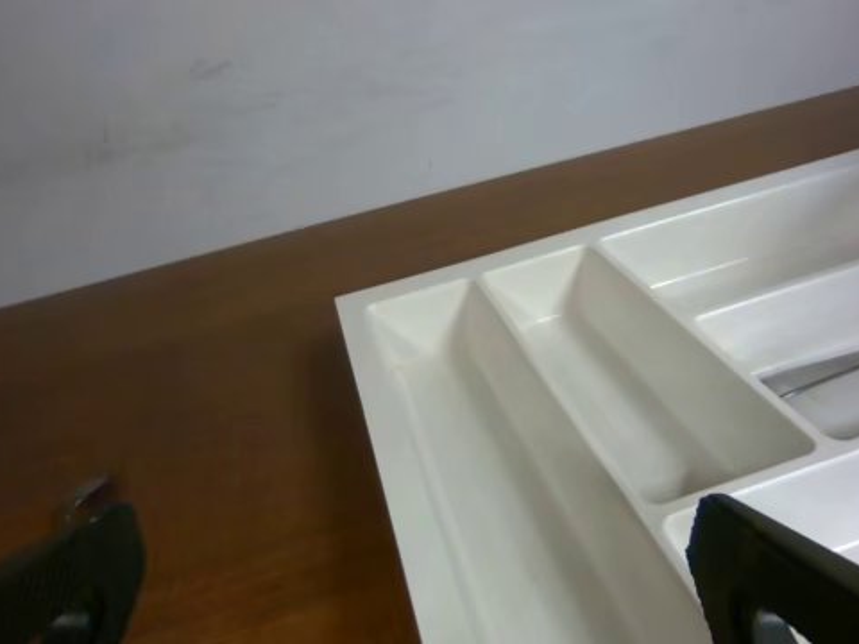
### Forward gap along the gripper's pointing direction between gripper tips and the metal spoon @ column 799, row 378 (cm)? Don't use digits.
Twenty centimetres.

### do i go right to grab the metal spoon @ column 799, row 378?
Yep.

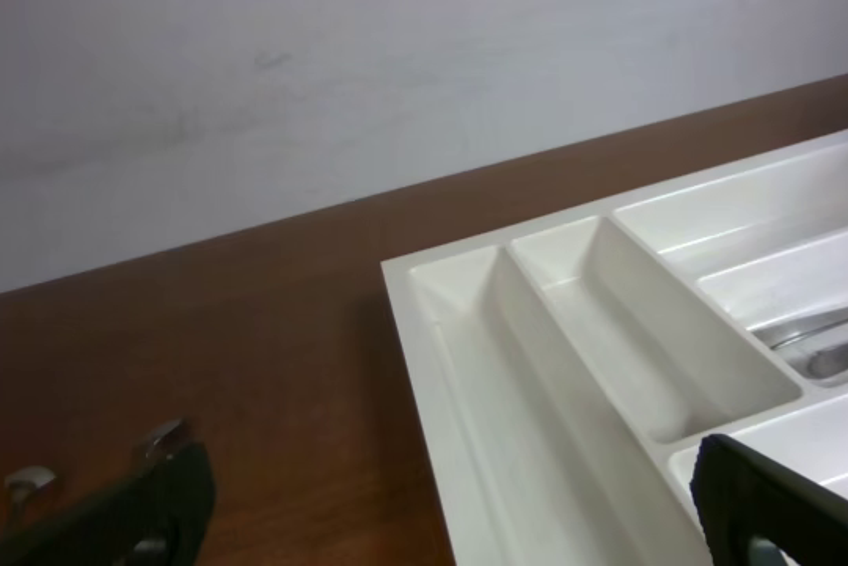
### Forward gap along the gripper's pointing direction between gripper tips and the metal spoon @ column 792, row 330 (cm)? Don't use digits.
Twenty centimetres.

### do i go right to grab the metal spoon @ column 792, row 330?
Yep.

